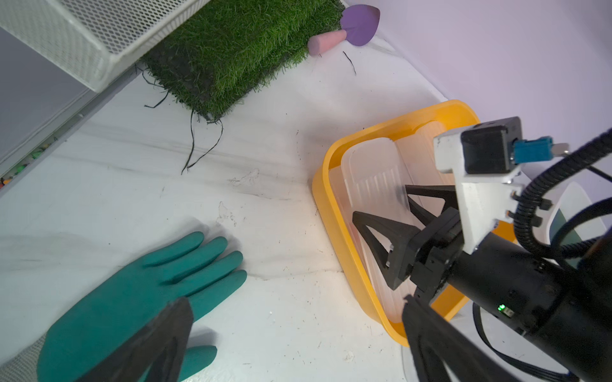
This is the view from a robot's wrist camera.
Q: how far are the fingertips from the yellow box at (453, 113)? approx. 446 millimeters
